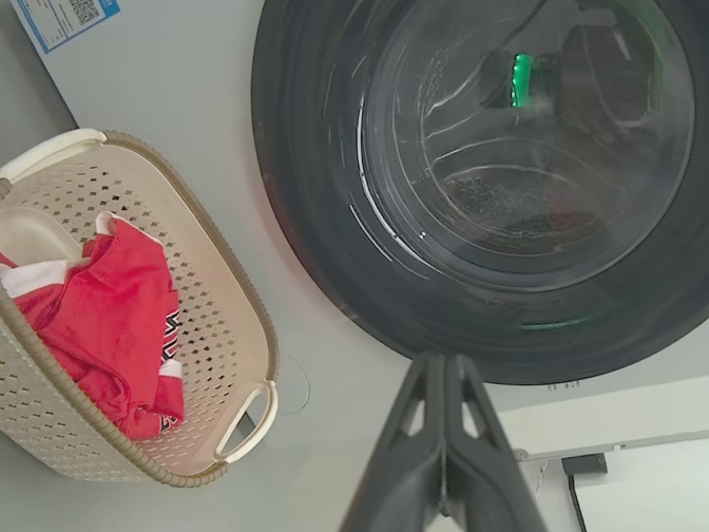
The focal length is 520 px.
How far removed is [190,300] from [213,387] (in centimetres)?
8.8

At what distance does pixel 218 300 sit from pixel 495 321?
0.871 feet

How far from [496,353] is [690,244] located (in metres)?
0.190

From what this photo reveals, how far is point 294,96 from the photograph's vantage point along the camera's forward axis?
0.417 meters

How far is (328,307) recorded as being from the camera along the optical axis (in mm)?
547

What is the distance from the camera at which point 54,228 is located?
44.7 centimetres

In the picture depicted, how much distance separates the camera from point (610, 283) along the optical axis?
420mm

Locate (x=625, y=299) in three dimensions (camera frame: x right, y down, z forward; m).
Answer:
(0.236, 0.027, 0.416)

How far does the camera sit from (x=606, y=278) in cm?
42.2

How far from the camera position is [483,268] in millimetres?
469

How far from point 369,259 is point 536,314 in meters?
0.160

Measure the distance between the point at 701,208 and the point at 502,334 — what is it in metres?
0.198

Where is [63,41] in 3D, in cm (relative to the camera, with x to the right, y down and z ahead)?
(-24.8, -19.4, 51.1)

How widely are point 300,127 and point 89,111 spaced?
21.9 cm

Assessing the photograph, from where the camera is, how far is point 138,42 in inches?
19.30

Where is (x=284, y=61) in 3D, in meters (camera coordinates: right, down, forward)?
(-0.048, -0.149, 0.407)

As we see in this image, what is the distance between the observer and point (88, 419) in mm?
346

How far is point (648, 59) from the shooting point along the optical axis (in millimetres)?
362
